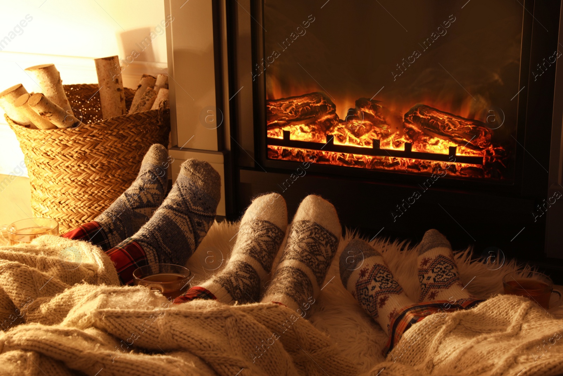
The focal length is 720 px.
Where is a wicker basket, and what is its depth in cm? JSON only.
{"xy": [88, 156], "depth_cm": 165.3}
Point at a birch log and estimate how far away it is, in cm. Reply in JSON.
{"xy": [110, 87], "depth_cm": 176.8}
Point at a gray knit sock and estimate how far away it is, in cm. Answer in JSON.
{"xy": [305, 254], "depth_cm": 129.0}
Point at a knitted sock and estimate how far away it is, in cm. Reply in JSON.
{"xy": [173, 222], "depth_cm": 139.1}
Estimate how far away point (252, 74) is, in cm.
160.2
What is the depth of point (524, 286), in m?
1.268
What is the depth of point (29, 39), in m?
2.047
